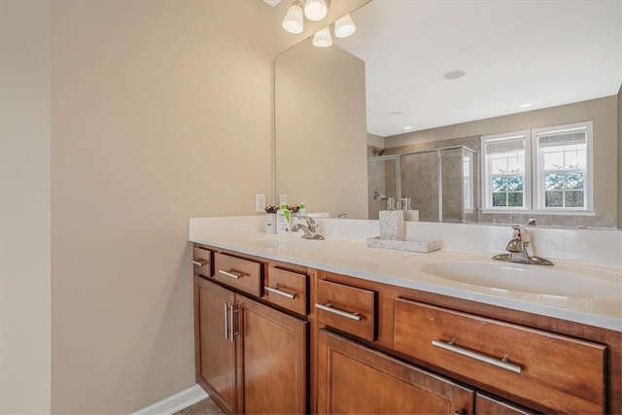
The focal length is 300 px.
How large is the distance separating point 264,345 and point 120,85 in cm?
132

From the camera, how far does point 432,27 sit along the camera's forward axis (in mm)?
1310

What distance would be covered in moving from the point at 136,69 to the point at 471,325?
1687mm

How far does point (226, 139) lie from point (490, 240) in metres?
1.43

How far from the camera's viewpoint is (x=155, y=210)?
149cm

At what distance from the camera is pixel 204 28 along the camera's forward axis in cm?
167

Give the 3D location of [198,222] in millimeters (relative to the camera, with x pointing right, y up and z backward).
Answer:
(-612, -80, -1630)

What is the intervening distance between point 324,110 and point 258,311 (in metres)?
1.23

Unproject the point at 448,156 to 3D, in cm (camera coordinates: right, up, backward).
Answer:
(58, 21, -126)

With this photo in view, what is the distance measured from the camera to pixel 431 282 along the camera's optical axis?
27.2 inches

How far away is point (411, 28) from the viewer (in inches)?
54.5

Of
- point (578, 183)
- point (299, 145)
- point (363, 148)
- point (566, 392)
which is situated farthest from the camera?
point (299, 145)

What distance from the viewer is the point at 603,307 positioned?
1.73ft

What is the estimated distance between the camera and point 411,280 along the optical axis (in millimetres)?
717

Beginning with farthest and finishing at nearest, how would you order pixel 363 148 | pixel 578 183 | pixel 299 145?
1. pixel 299 145
2. pixel 363 148
3. pixel 578 183

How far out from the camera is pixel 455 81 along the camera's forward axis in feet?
4.06

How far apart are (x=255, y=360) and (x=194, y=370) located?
68cm

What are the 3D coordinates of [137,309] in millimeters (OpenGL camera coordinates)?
(-840, -494, -1446)

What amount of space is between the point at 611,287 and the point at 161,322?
5.68 ft

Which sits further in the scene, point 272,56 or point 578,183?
point 272,56

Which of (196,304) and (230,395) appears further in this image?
(196,304)

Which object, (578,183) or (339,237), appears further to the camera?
(339,237)

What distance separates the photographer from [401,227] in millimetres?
1315
